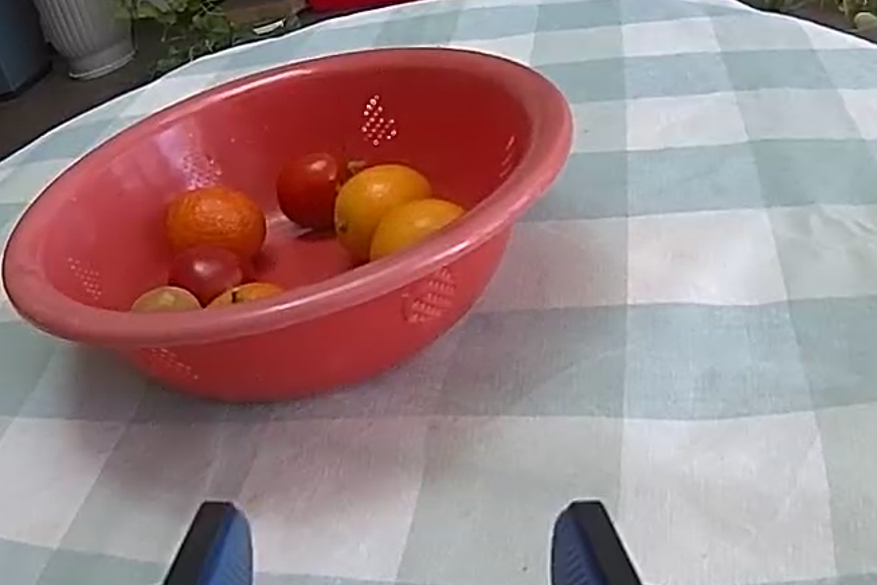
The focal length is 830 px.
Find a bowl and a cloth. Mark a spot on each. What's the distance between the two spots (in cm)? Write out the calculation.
Bowl: at (316, 353), depth ≈ 22.4 cm
Cloth: at (798, 323), depth ≈ 23.2 cm
Gap across the image ≈ 14.5 cm
Depth gap = 23.2 − 22.4 = 0.8 cm
Distance = √(gap across the image² + depth gap²) = √(14.5² + 0.8²) = 14.5 cm
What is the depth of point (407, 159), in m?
0.336
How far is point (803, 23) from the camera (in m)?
0.422
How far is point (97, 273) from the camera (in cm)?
29.1
